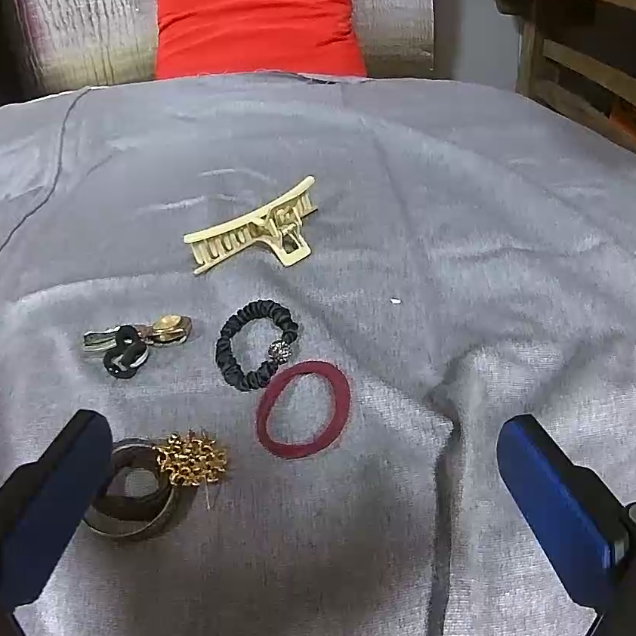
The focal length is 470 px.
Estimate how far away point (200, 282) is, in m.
0.34
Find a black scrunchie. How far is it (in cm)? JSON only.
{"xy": [257, 310], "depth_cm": 29.1}
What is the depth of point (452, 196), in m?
0.40
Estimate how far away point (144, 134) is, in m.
0.63
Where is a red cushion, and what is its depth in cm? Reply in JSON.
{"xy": [274, 7], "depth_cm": 77.9}
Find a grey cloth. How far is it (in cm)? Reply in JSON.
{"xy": [496, 266], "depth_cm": 32.4}
